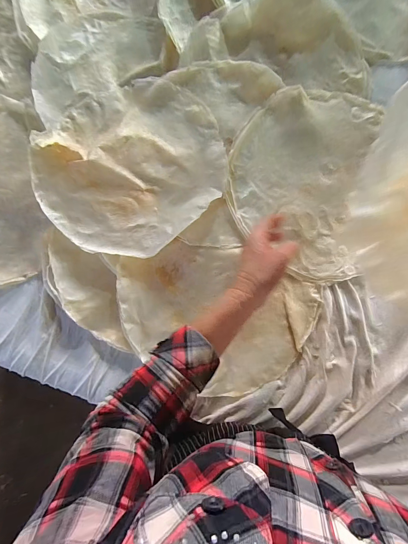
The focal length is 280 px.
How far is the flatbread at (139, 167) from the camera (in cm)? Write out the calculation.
Edge pixels: (30, 166), (226, 166)
Physical size ~ 34.1 cm
Size in the image = 226 - 30 = 196 px
Distance = focal length * physical size / size in the image = 280 * 34.1 / 196 = 48.7 cm
